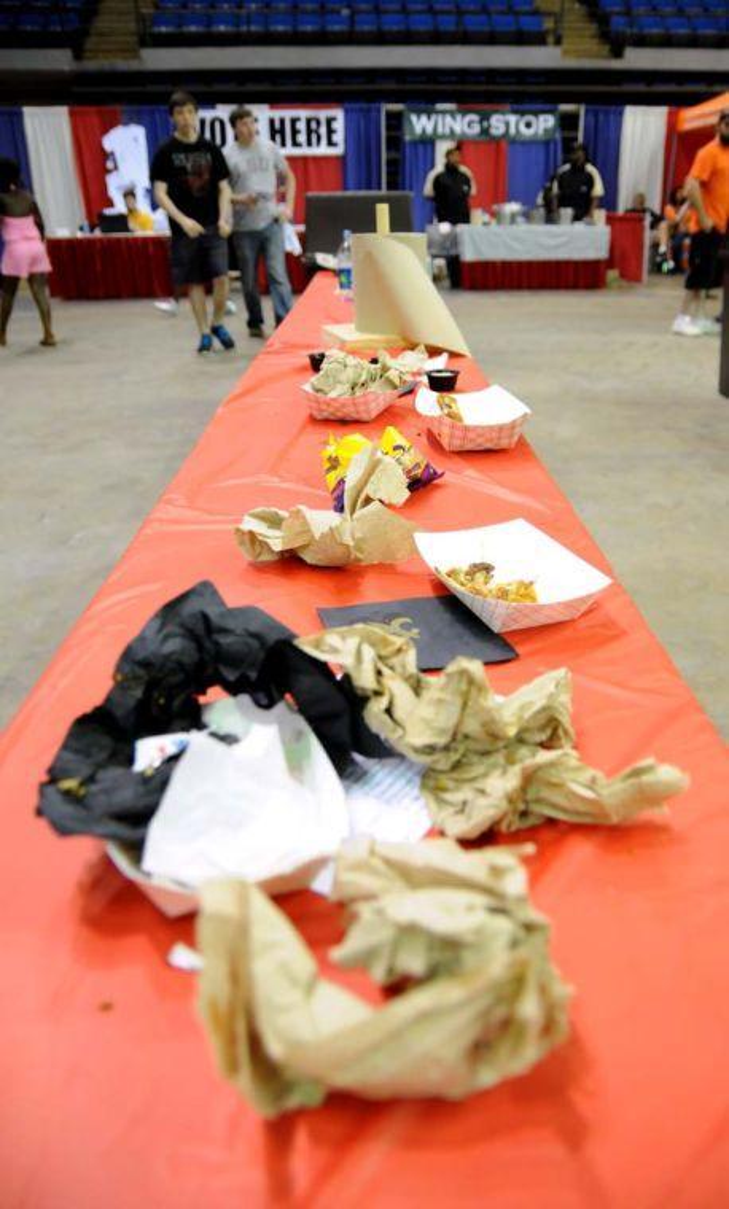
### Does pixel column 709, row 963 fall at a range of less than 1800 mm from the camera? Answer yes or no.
Yes

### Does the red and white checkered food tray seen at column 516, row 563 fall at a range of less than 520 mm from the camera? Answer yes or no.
No

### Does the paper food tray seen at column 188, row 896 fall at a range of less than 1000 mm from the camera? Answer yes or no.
Yes

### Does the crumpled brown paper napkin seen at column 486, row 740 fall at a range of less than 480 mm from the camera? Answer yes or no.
No

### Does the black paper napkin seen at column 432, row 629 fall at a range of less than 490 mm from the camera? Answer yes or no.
No

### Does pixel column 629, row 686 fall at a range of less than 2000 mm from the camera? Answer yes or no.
Yes

